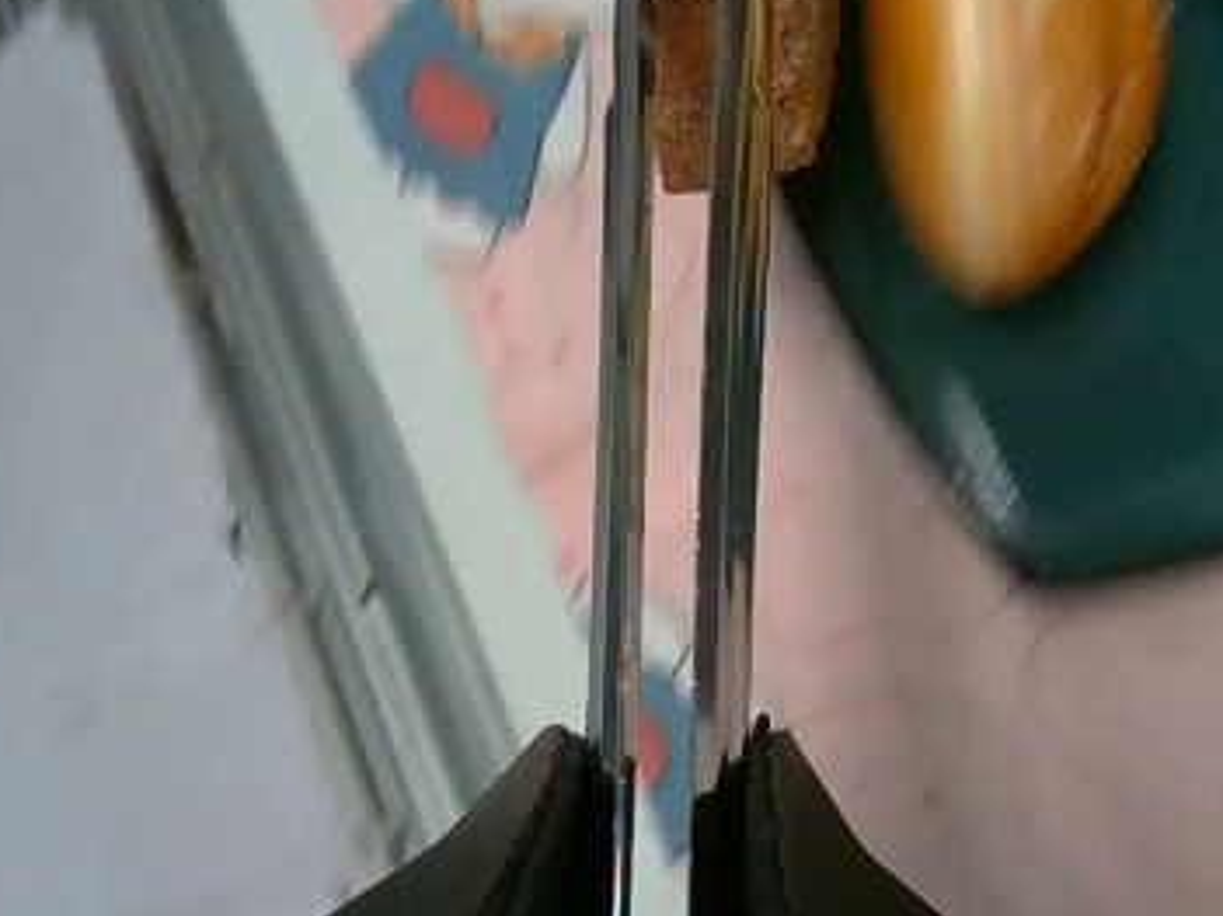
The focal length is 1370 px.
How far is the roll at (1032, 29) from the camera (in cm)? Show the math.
Actual size ≈ 4.8 cm
Edges: (865, 29), (1168, 29)
Apparent size = 1168 - 865 = 303 px
Distance = focal length × actual size / apparent size = 1370 × 4.8 / 303 = 21.7 cm
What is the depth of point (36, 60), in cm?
39.0
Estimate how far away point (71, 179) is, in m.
0.39
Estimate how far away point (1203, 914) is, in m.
0.25
